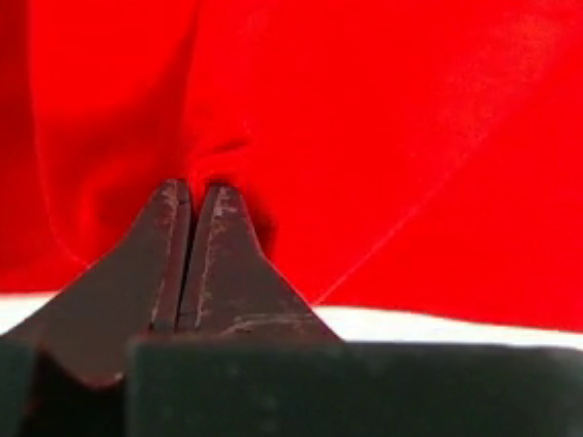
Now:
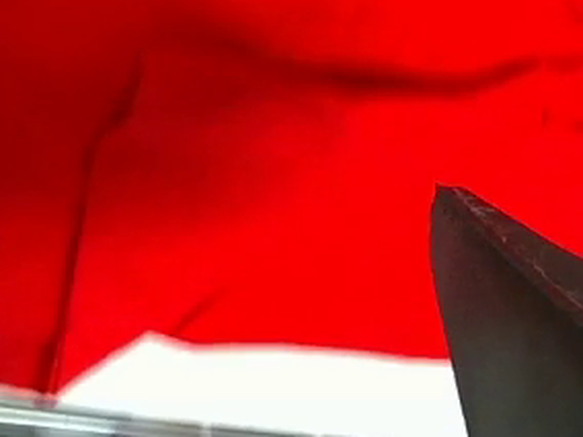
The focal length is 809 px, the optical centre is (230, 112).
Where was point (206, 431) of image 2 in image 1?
hidden
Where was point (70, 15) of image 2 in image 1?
out of view
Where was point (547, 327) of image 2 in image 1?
on the gripper
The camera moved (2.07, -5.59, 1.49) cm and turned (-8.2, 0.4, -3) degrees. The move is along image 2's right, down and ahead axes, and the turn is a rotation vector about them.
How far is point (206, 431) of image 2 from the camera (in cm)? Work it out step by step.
Match in image 1: hidden, so can't triangulate
Depth ≈ 31.7 cm
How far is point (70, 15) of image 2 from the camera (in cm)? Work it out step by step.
Match in image 1: out of view, so can't triangulate
Depth ≈ 19.9 cm
